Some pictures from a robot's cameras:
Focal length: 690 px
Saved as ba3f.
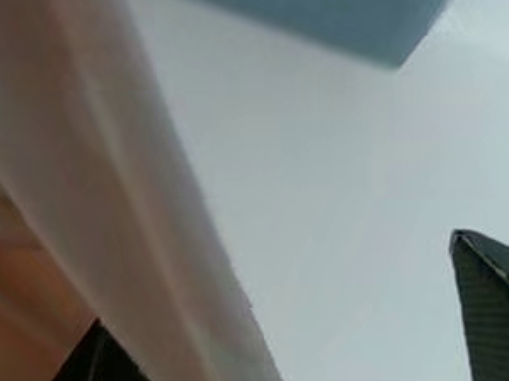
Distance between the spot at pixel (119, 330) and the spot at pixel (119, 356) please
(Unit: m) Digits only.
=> 0.003
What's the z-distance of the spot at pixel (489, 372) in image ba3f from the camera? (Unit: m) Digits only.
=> 0.094
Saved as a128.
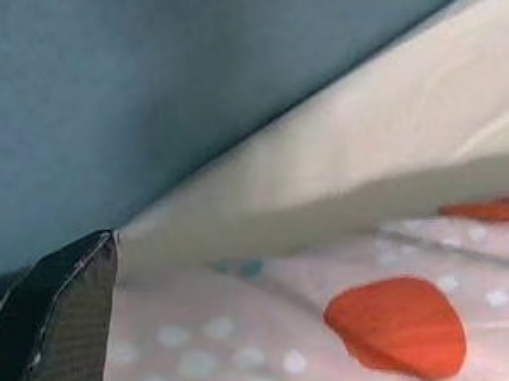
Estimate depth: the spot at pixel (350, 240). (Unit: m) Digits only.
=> 0.386
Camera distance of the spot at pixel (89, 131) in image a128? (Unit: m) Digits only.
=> 0.331
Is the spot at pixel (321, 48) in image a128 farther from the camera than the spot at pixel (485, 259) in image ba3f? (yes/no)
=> yes
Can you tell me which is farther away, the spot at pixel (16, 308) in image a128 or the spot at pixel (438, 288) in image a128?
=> spot at pixel (438, 288) in image a128
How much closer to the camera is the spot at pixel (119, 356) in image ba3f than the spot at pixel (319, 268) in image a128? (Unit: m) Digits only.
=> 0.270
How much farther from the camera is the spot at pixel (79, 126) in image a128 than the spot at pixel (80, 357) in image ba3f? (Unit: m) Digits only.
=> 0.242
